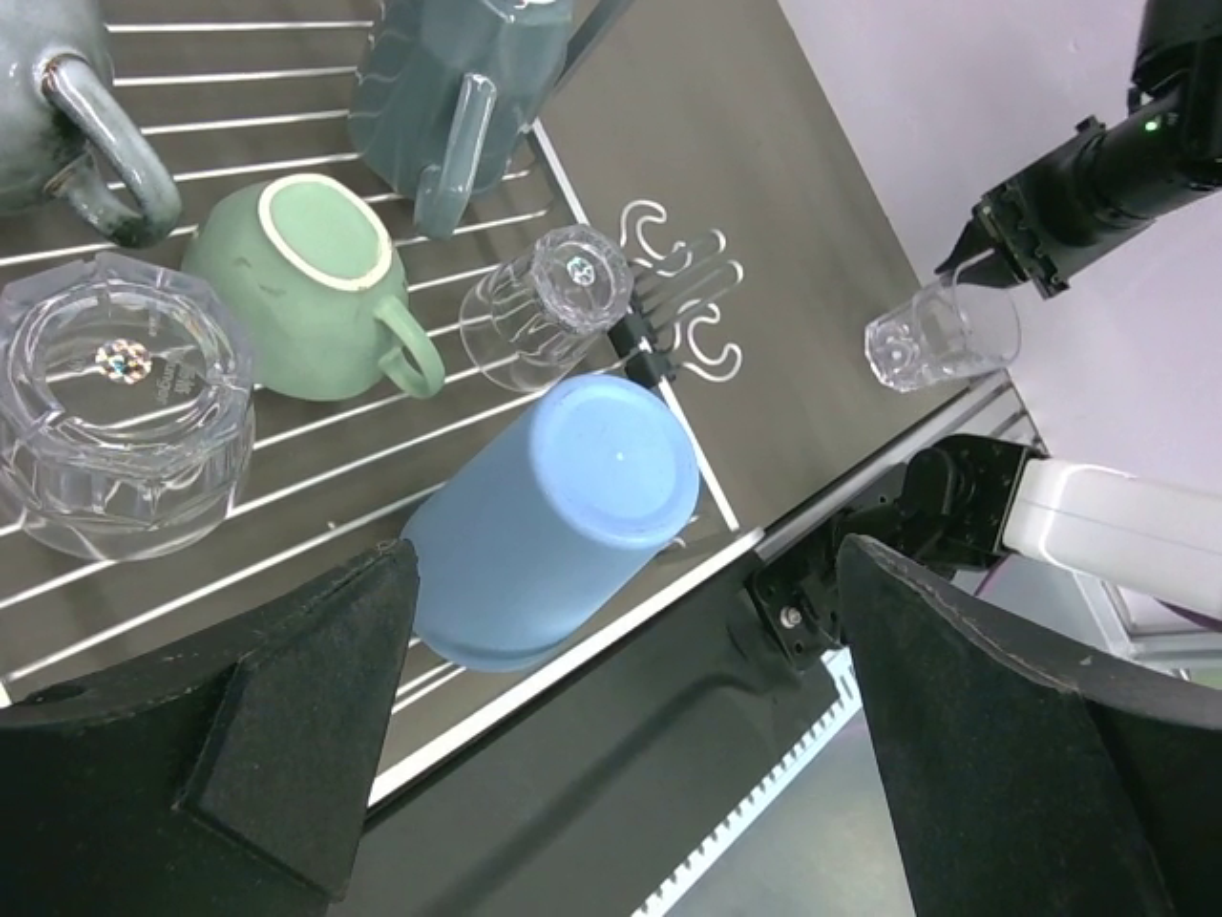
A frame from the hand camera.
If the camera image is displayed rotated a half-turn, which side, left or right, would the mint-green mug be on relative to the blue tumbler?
right

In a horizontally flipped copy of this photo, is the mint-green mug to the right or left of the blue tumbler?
right

